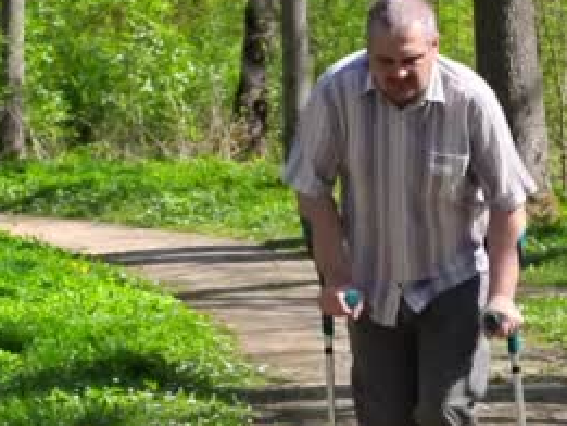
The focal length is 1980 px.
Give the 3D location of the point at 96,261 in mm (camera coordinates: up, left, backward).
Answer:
(-429, 1639, -17511)

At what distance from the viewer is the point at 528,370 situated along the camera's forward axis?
481 inches

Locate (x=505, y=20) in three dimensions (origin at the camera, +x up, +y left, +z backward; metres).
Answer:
(1.78, -2.04, -18.16)

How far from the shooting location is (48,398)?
1054cm

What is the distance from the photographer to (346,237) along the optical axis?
20.9ft

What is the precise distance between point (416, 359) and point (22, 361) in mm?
5672

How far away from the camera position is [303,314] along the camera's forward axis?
15.1 m

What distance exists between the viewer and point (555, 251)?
17591 mm

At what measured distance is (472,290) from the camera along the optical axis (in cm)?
624

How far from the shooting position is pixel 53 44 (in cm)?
3093

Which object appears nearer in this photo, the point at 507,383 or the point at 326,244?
the point at 326,244

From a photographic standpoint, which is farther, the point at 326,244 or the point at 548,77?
the point at 548,77

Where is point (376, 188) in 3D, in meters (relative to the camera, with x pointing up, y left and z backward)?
(0.08, -0.29, -6.16)

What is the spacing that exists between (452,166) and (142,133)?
24.1m

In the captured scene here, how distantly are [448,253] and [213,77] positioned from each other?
23816mm

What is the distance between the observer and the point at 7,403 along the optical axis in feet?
34.1

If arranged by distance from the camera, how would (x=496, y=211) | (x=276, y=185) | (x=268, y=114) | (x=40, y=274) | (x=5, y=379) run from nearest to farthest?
(x=496, y=211), (x=5, y=379), (x=40, y=274), (x=276, y=185), (x=268, y=114)

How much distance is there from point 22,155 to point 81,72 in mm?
2617

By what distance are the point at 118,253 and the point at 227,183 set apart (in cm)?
530

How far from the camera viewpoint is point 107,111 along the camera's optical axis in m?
30.6

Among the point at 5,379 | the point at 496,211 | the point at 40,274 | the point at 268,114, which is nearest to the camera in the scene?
the point at 496,211

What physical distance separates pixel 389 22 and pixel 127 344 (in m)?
6.66

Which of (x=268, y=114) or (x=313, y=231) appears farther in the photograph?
(x=268, y=114)
